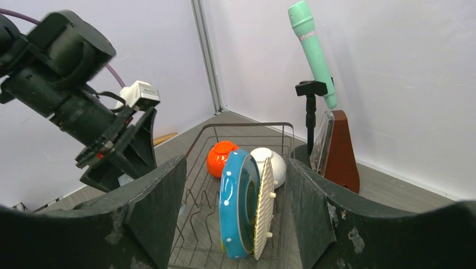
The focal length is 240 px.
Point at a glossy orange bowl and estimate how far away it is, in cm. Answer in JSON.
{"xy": [217, 158], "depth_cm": 62.7}
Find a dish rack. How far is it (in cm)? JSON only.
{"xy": [197, 252], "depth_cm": 48.8}
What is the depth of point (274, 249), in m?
0.471
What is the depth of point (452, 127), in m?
0.473
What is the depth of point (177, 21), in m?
0.831
